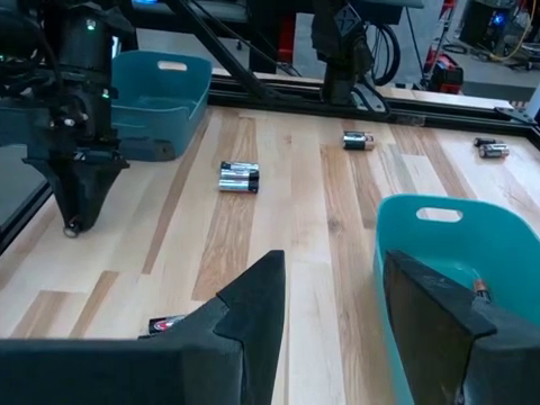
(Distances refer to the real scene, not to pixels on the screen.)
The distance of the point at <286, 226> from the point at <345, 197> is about 10 centimetres.
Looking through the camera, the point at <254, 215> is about 43 centimetres away.
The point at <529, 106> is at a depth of 227 centimetres.
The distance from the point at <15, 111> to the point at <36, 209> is 13 centimetres.
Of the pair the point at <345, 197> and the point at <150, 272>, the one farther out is the point at <345, 197>.
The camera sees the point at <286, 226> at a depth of 42 centimetres.
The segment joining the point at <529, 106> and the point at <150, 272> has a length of 273 centimetres.
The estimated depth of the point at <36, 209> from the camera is 41 centimetres.
